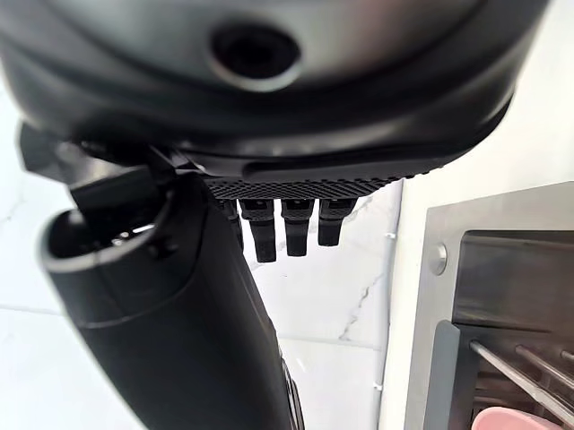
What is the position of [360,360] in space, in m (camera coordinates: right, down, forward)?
(0.134, 0.245, 0.487)

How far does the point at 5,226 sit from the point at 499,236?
0.631m

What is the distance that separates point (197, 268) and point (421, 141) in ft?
0.177

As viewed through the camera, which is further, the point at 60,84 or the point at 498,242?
the point at 498,242

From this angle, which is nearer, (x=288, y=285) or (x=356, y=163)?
(x=356, y=163)

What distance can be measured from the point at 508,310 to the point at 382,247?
29.7cm

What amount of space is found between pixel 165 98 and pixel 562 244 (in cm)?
23.2

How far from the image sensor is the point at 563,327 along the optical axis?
0.535 feet

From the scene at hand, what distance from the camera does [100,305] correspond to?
4.8cm

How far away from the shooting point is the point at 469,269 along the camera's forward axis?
188 millimetres

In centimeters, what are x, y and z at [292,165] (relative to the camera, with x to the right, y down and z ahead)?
(0.2, -1.4, 6.2)

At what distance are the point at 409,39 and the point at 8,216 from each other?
588mm

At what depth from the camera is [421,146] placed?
59 millimetres

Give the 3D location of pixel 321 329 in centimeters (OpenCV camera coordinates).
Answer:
(6.3, 18.6, 48.1)

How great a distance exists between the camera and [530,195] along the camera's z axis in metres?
0.160

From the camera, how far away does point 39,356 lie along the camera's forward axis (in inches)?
16.95

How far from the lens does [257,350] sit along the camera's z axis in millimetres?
69

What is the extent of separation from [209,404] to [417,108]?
0.252 feet

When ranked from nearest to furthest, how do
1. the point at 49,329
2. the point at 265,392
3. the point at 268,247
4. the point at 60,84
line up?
the point at 60,84, the point at 265,392, the point at 268,247, the point at 49,329

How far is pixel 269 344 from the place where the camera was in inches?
3.00

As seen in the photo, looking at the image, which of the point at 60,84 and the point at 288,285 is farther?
the point at 288,285

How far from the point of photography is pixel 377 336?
485 millimetres

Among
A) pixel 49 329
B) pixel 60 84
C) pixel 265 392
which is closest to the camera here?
pixel 60 84
